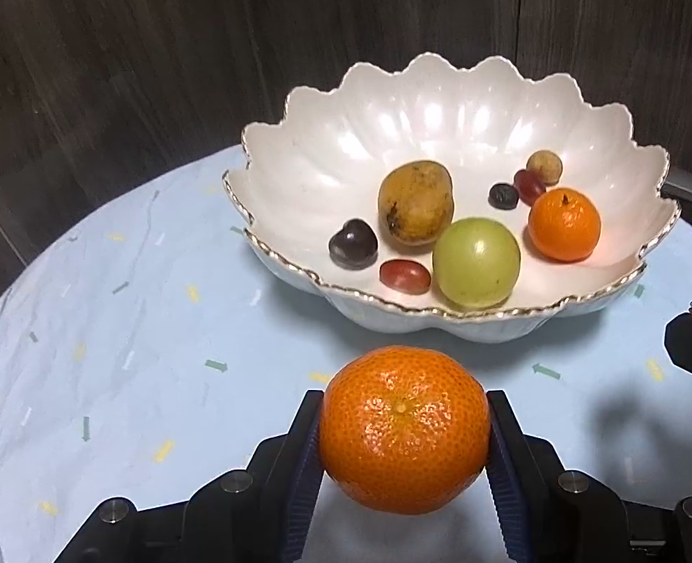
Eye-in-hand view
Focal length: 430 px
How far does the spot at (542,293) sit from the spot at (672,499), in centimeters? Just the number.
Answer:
13.8
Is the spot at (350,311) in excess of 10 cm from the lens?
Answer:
Yes.
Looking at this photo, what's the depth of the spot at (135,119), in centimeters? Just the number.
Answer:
45.7
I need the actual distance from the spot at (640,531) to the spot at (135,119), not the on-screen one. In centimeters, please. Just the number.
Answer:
56.7
